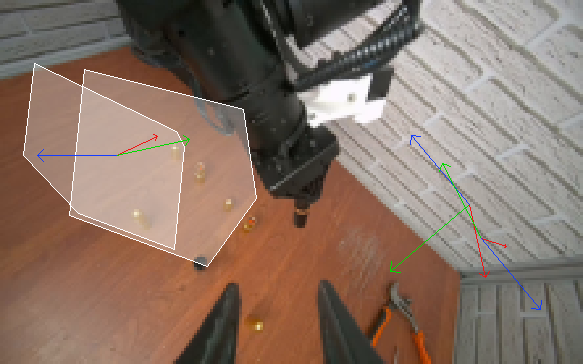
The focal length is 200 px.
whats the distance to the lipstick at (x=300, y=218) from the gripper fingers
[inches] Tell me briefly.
The lipstick at (x=300, y=218) lies roughly 7 inches from the fingertips.
